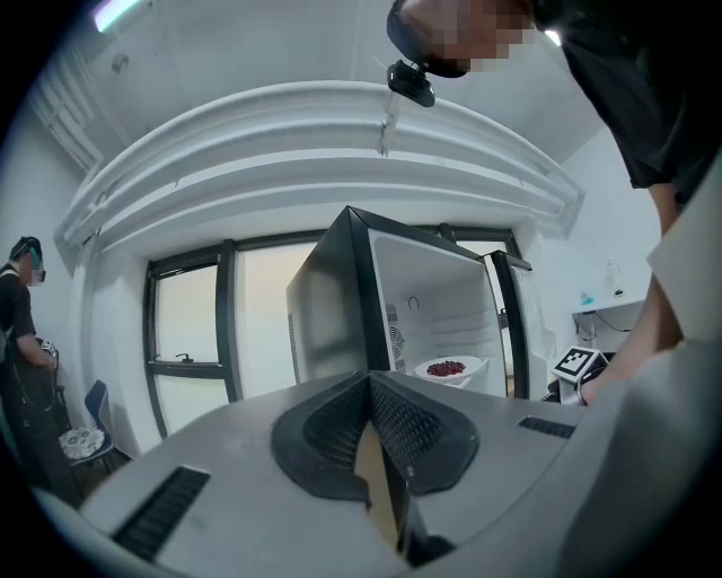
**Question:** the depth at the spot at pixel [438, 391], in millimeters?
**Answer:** 77 millimeters

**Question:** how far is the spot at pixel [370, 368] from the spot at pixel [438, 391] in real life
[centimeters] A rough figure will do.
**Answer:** 6 centimeters

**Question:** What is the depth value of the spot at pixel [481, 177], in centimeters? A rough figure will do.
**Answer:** 102 centimeters

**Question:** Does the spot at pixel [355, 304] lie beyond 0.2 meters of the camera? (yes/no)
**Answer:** no

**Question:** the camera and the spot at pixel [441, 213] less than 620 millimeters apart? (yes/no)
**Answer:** no

